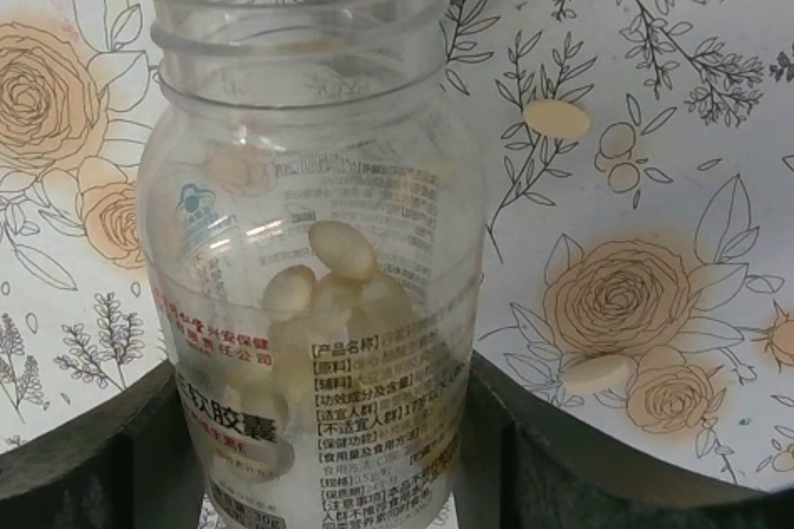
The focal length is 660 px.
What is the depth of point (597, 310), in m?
0.192
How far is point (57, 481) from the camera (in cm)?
7.1
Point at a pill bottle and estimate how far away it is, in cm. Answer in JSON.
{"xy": [312, 181], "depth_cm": 7.5}
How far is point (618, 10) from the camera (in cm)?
15.5
